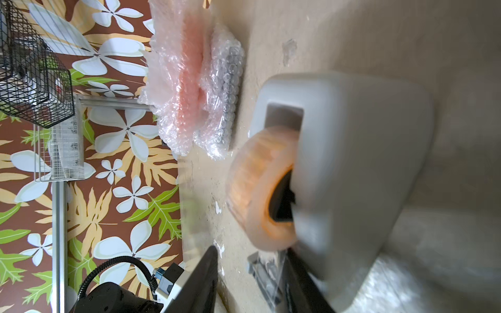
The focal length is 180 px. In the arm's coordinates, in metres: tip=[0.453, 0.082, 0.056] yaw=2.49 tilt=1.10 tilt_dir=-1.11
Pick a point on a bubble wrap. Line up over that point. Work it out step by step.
Bubble wrap: pixel (220, 84)
Spot straight below the gripper: (314, 233)
Gap right in the image ≈ -0.110 m
Gap up in the image ≈ 0.119 m
Image right, in the arm's axes = (cos(yaw), sin(yaw)) = (cos(2.49), sin(2.49)) = (-0.795, 0.606)
Image up, in the arm's axes = (-sin(yaw), cos(yaw)) = (-0.606, -0.795)
Move = gap right × image right + gap up × image up = -0.110 × (-0.795, 0.606) + 0.119 × (-0.606, -0.795) = (0.015, -0.161) m
Goal = tip + move = (0.453, 0.082) + (0.015, -0.161) = (0.468, -0.079) m
Distance to move = √(0.015² + (-0.161)²) = 0.162 m
Lined up before moving (within 0.02 m)? 0.162 ≥ 0.02, so no
